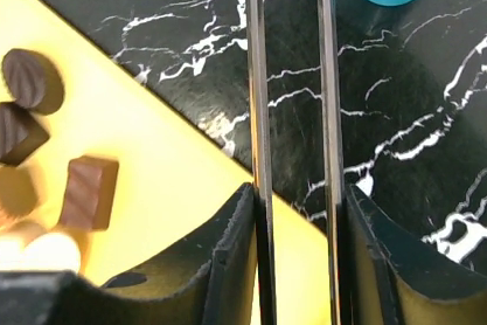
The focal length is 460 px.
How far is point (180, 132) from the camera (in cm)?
23.5
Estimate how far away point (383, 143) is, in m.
0.236
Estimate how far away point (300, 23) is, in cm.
24.2
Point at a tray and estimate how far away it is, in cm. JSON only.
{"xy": [176, 177], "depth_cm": 23.3}
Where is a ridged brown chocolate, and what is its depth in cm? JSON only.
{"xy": [34, 83], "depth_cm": 22.5}
